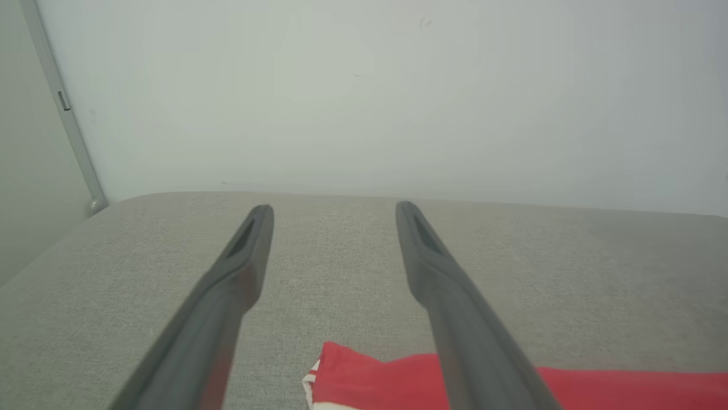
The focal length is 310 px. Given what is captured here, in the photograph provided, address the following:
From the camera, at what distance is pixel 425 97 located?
581mm

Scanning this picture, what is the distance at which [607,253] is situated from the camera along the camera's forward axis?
386 millimetres

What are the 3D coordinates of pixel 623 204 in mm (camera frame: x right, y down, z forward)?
(578, -2, 702)

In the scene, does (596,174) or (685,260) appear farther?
(596,174)

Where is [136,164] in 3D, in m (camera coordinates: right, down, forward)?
(-0.489, -0.086, 0.637)

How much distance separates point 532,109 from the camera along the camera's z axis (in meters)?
0.596

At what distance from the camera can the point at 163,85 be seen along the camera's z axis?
1.823 feet

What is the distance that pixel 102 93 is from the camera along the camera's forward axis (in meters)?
0.559

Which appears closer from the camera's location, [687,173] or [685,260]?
[685,260]

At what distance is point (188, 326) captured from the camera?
6.2 centimetres

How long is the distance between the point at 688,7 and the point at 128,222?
0.971 m

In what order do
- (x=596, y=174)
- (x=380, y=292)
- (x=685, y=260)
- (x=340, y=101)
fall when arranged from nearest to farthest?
1. (x=380, y=292)
2. (x=685, y=260)
3. (x=340, y=101)
4. (x=596, y=174)

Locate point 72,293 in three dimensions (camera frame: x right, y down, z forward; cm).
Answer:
(-28.3, 8.7, 28.4)

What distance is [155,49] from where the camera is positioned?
0.524 meters

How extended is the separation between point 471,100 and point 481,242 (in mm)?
317

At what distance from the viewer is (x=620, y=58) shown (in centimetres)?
55.6

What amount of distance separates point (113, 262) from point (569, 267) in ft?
1.657

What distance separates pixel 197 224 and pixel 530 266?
0.403 metres

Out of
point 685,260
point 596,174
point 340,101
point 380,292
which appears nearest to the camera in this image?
point 380,292

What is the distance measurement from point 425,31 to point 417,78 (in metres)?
0.077

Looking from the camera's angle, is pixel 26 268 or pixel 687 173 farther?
pixel 687 173

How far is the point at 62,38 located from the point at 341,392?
748 mm

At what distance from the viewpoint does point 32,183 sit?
508 mm
